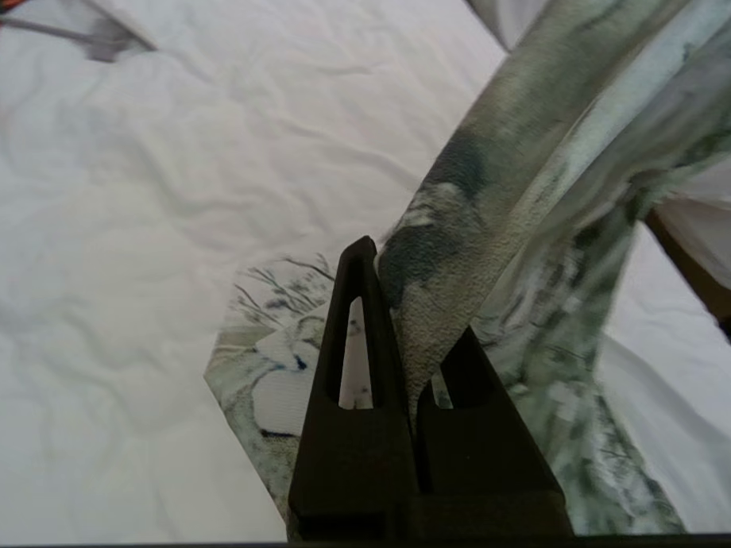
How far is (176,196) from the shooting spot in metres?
0.533

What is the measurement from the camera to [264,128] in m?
0.600

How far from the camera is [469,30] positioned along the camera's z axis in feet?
2.592

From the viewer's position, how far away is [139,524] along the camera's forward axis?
400mm

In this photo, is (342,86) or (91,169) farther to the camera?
(342,86)

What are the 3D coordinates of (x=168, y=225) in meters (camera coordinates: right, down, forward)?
(-0.202, -0.049, 0.516)

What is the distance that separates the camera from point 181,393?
17.72 inches

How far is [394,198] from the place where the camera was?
0.603 m

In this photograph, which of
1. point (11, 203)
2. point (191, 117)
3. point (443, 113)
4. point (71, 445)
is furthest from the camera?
point (443, 113)

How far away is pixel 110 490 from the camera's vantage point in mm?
404

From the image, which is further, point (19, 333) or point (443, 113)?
point (443, 113)

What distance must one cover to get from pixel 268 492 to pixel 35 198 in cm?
36.0

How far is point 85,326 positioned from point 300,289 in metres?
0.202

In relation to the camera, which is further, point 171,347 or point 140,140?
point 140,140

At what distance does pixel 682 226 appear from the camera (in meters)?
1.133

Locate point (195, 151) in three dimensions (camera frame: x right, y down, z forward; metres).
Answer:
(-0.189, -0.135, 0.562)

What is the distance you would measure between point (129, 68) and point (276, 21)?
0.676 ft

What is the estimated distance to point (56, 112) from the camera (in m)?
0.538

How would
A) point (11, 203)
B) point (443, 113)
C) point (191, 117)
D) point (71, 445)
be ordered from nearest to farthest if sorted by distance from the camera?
point (71, 445)
point (11, 203)
point (191, 117)
point (443, 113)

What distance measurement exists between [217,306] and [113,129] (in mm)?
236

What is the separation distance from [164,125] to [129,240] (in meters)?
0.150

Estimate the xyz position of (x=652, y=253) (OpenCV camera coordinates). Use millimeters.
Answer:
(370, -26, 687)

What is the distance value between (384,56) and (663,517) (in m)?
0.627
